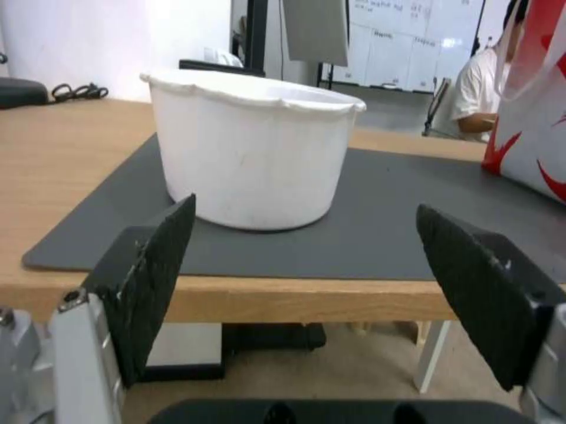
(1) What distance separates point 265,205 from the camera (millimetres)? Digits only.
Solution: 270
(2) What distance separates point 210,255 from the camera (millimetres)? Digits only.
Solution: 246
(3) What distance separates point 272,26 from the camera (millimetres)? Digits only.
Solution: 2750
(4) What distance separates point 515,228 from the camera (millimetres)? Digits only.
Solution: 381
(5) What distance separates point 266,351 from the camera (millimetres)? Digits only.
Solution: 1207
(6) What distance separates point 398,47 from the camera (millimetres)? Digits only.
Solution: 2839
